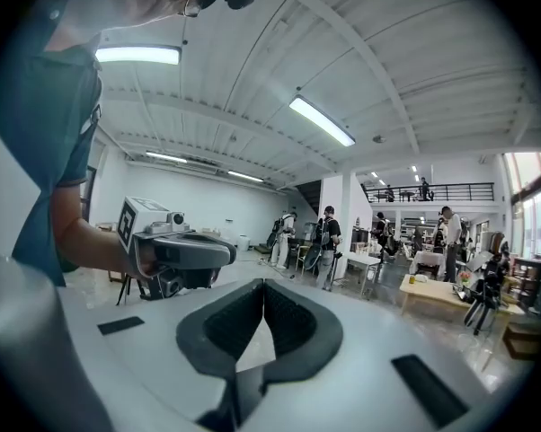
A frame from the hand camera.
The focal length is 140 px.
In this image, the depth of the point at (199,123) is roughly 2.02 meters.
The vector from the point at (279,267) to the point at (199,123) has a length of 3.80 meters.
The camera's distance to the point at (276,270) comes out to 3.27 meters.
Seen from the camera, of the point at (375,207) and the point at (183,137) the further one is the point at (375,207).
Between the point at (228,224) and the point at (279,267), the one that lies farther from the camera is the point at (228,224).
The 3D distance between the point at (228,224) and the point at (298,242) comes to 2.53 meters.
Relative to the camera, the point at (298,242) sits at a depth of 3.74 meters.
